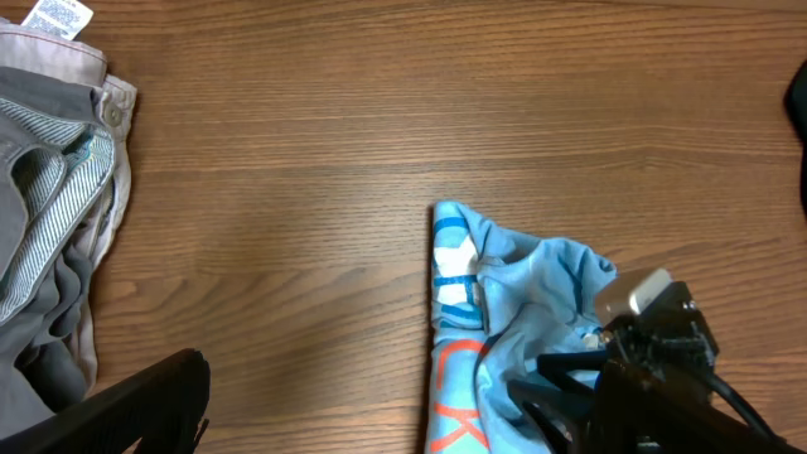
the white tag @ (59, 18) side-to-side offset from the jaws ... Left: 284 millimeters
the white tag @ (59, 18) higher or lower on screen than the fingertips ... Higher
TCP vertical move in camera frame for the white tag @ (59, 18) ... Up
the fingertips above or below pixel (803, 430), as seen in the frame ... Above
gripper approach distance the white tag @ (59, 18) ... 305 millimeters
